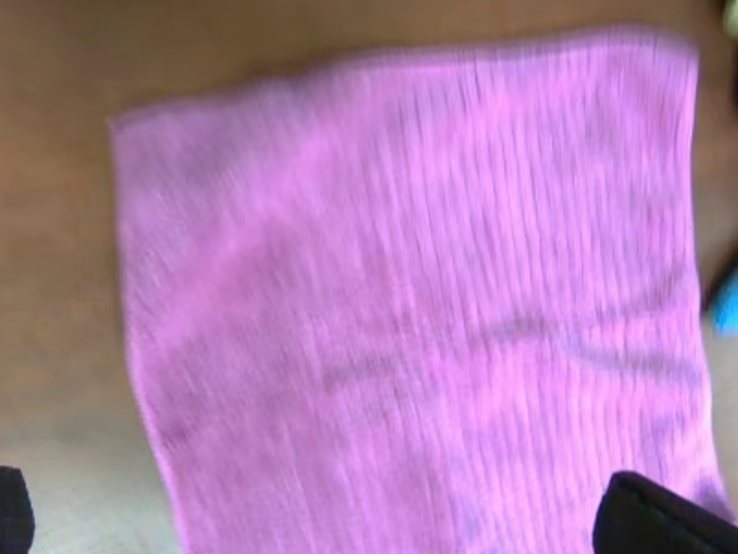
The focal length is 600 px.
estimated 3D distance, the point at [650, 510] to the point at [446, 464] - 217 mm
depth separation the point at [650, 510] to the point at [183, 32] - 165 mm
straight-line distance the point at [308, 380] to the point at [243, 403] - 31 mm
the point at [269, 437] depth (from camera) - 262 mm
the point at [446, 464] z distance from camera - 293 mm
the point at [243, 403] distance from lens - 257 mm
